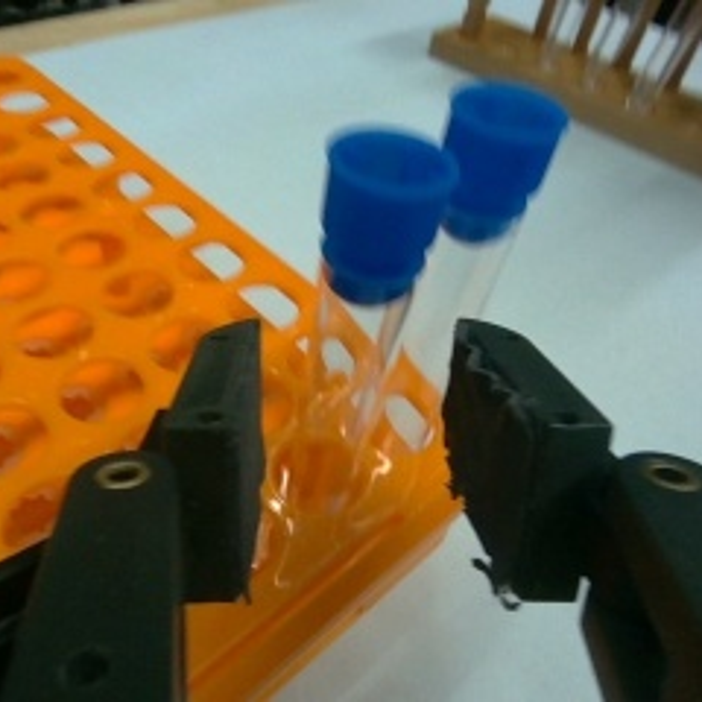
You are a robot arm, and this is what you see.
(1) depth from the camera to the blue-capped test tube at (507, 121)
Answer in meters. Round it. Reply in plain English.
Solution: The z-distance from the camera to the blue-capped test tube at (507, 121) is 0.09 m.
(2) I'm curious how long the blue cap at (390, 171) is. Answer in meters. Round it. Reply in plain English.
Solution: Along its longest axis, the blue cap at (390, 171) measures 0.02 m.
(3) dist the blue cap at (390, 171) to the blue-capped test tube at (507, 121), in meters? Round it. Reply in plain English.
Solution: The actual distance between the blue cap at (390, 171) and the blue-capped test tube at (507, 121) is close to 0.02 m.
